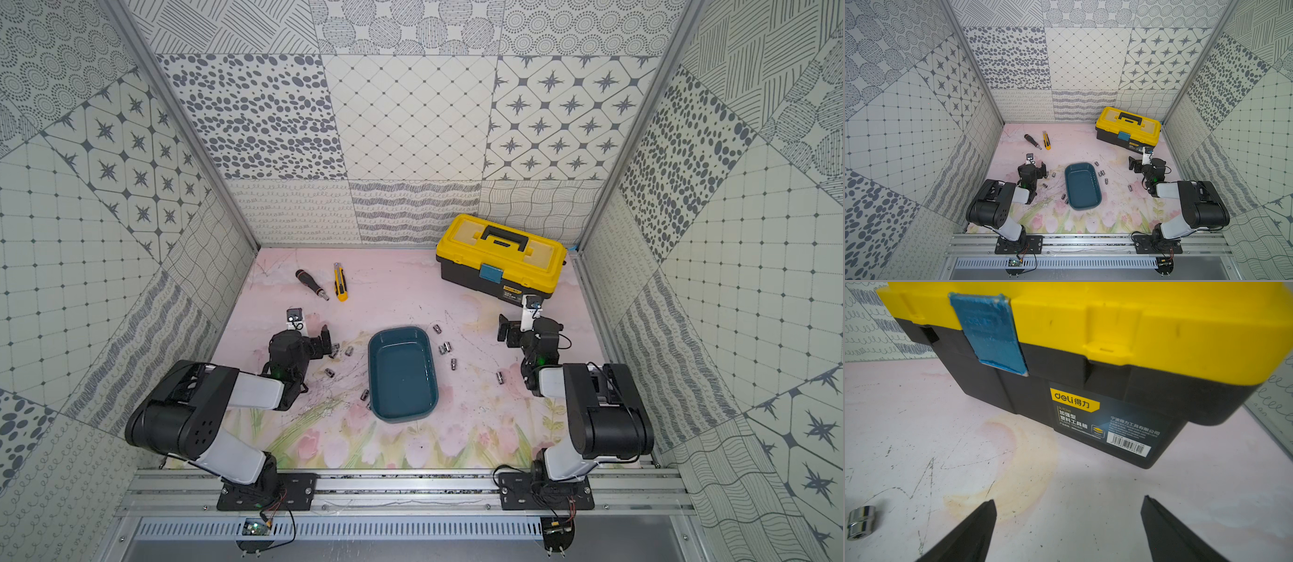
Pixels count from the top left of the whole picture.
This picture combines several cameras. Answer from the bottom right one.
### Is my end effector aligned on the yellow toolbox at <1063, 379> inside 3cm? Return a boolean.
false

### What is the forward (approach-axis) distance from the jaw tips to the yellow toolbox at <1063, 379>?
6.5cm

